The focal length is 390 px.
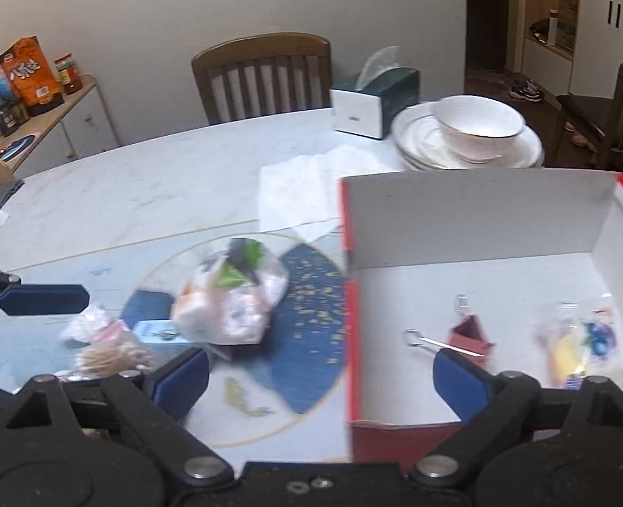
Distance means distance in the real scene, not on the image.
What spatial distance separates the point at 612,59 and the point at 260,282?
2375mm

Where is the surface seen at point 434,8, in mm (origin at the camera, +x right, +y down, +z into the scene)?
(399, -815, 1081)

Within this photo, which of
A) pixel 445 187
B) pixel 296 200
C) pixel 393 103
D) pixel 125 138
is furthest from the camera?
pixel 125 138

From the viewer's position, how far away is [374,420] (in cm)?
27.1

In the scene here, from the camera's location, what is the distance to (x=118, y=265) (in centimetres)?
43.7

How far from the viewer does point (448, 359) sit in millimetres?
121

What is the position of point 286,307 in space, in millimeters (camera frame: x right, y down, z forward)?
(-23, 50, 364)

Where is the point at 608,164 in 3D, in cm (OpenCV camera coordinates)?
(112.5, -34.8, 116.3)

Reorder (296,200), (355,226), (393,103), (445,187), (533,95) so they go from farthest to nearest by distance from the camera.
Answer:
(533,95), (393,103), (296,200), (355,226), (445,187)

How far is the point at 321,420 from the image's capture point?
0.28 m

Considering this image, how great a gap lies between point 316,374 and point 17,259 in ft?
1.63

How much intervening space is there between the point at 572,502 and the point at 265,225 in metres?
0.43

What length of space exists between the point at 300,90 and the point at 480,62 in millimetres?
2221

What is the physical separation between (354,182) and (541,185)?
0.563 feet

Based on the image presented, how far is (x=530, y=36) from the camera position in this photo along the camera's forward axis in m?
2.30

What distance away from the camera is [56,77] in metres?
1.02

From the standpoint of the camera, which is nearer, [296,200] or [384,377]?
[384,377]

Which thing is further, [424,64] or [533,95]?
[533,95]

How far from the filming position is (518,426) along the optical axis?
0.223ft

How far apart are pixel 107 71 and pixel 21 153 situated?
0.52 meters

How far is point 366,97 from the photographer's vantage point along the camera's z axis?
1.741 feet

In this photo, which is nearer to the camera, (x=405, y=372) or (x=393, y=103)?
(x=405, y=372)

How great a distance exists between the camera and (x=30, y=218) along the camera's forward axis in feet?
1.84
